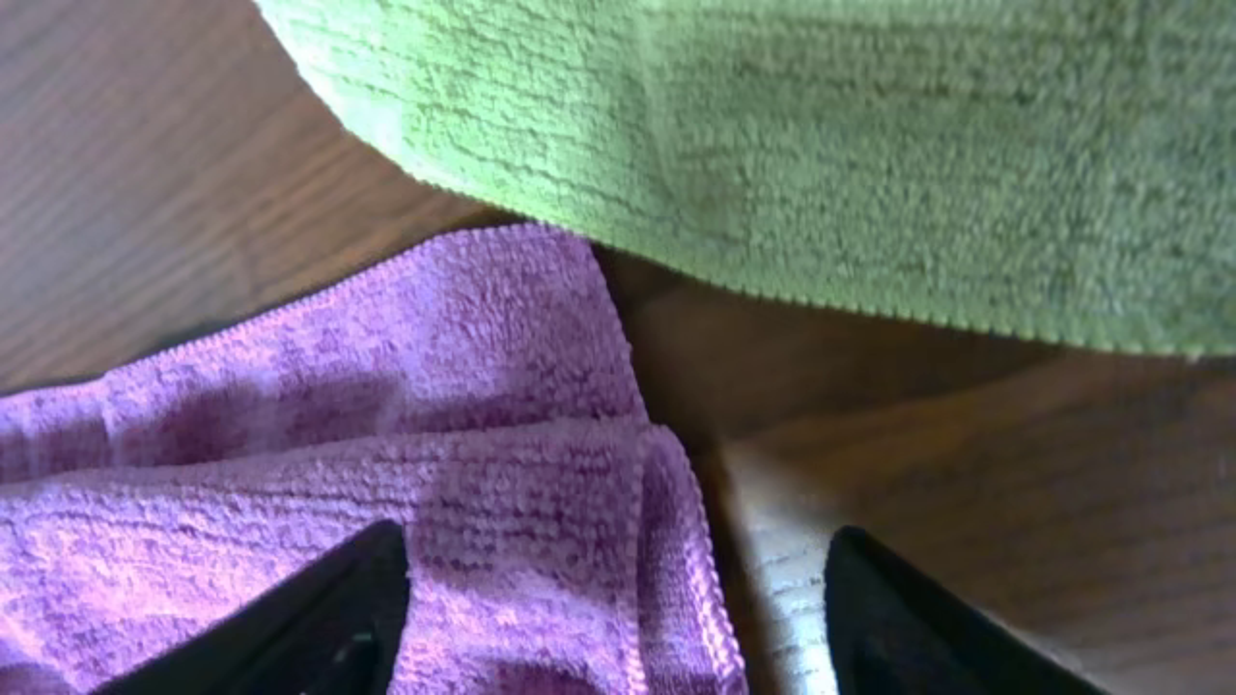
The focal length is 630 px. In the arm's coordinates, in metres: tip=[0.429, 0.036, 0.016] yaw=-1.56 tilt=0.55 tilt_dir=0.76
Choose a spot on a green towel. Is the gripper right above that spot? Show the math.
Green towel: pixel (947, 163)
Where the gripper would land: (613, 572)
Error right in the image ≈ 0.046 m
Error up in the image ≈ 0.062 m
Image right, in the arm's axes = (cos(yaw), sin(yaw)) = (cos(-1.56), sin(-1.56)) = (0.011, -1.000)
Image up, in the arm's axes = (-sin(yaw), cos(yaw)) = (1.000, 0.011)
Move = error right × image right + error up × image up = 0.046 × (0.011, -1.000) + 0.062 × (1.000, 0.011) = (0.063, -0.045) m
Target = tip + move = (0.429, 0.036) + (0.063, -0.045) = (0.492, -0.009) m
Length of the move = √(0.063² + (-0.045)²) = 0.077 m
Lined up (within 0.02 m)? 0.077 ≥ 0.02, so no
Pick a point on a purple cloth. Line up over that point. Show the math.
Purple cloth: pixel (418, 402)
Where the gripper would land: (613, 572)
Error right in the image ≈ -0.051 m
Error up in the image ≈ 0.022 m
Image right, in the arm's axes = (cos(yaw), sin(yaw)) = (cos(-1.56), sin(-1.56)) = (0.011, -1.000)
Image up, in the arm's axes = (-sin(yaw), cos(yaw)) = (1.000, 0.011)
Move = error right × image right + error up × image up = -0.051 × (0.011, -1.000) + 0.022 × (1.000, 0.011) = (0.021, 0.051) m
Target = tip + move = (0.429, 0.036) + (0.021, 0.051) = (0.450, 0.087) m
Length of the move = √(0.021² + 0.051²) = 0.055 m
Lined up already (within 0.02 m)? 0.055 ≥ 0.02, so no
